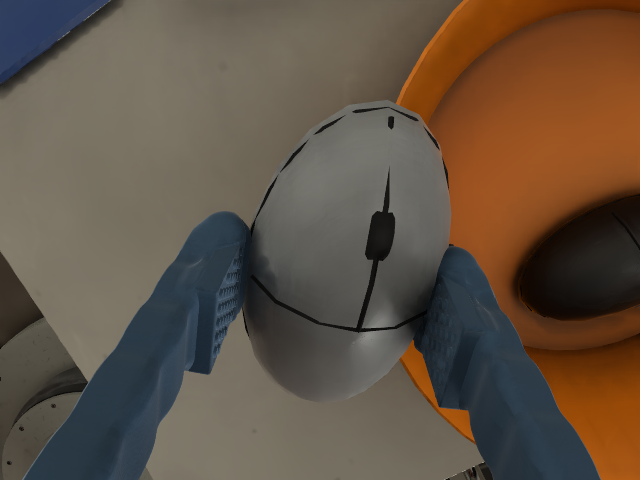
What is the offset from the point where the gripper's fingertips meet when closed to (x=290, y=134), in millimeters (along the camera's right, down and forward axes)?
(-20, -71, 145)

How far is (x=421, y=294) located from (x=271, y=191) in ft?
0.165

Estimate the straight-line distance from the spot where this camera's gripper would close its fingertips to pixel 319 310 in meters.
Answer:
0.023

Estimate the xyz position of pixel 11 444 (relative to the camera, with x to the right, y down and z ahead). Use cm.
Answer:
(-54.4, 36.0, 102.4)

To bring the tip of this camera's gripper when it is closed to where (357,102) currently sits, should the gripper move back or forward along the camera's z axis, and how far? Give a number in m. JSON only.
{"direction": "forward", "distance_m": 0.142}

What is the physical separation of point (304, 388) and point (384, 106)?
0.090m

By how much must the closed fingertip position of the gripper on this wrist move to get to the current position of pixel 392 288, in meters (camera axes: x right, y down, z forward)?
(0.015, 0.000, -0.024)

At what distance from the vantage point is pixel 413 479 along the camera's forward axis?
1.234 ft

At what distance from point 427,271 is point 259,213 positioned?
4.9 cm

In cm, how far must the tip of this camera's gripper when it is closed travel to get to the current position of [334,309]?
2.3

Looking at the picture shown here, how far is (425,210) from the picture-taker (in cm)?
14.9

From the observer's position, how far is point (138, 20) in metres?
0.306

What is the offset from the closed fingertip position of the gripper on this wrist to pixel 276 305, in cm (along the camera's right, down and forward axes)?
(-1.6, 0.6, -1.5)

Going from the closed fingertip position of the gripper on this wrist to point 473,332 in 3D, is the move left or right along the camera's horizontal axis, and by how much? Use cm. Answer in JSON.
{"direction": "right", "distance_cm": 3.3}

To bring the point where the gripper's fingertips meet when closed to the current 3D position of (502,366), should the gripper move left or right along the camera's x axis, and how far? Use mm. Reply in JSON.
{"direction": "right", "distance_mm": 36}

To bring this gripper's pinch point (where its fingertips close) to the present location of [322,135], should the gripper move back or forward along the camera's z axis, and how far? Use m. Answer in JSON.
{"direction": "back", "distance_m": 0.027}

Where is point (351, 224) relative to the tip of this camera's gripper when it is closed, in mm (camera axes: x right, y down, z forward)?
(4, -16, -32)

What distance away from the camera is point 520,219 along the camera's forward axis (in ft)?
1.091

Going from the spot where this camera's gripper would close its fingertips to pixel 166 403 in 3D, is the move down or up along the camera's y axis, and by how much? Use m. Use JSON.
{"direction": "down", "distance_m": 0.023}

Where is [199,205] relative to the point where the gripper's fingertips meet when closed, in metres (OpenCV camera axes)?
(-0.073, -0.032, 0.154)
